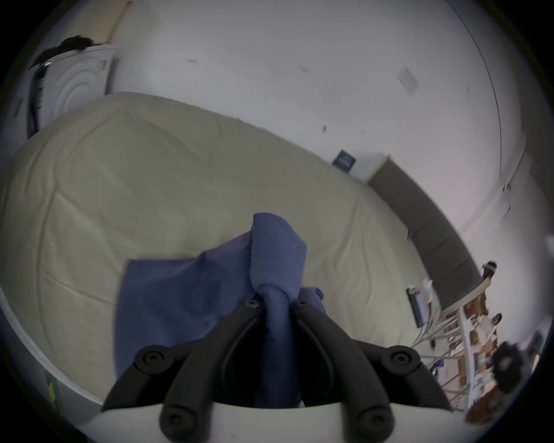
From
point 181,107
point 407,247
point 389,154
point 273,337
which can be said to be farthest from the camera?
point 389,154

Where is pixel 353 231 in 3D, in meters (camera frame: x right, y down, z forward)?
(0.252, 0.032, 0.507)

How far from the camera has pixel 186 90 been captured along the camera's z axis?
2.288ft

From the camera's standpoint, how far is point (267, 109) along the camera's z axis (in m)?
0.88

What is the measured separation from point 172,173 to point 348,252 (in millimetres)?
470

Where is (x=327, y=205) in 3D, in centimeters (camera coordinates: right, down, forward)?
(16.9, -5.6, 53.2)

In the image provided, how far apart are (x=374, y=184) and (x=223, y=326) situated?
140.1 cm

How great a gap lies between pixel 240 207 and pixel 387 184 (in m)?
1.18

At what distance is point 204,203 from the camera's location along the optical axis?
28.3 centimetres

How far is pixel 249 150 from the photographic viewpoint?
0.53 metres

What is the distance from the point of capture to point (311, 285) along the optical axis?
28.4 centimetres

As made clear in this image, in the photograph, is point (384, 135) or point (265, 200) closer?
point (265, 200)

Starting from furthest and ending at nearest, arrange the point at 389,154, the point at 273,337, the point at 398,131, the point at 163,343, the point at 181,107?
1. the point at 389,154
2. the point at 398,131
3. the point at 181,107
4. the point at 163,343
5. the point at 273,337

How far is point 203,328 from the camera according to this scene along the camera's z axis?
0.14 meters

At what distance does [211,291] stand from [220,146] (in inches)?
17.30

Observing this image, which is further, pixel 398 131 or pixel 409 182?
pixel 398 131

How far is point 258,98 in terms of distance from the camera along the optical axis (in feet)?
2.68

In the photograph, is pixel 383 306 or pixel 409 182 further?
pixel 409 182

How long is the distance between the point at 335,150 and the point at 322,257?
1048 mm

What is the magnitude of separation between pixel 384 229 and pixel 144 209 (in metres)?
0.89

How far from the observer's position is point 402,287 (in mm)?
465

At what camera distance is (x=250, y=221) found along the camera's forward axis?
0.31 metres

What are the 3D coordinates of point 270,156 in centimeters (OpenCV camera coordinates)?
(-2.6, -24.9, 58.7)
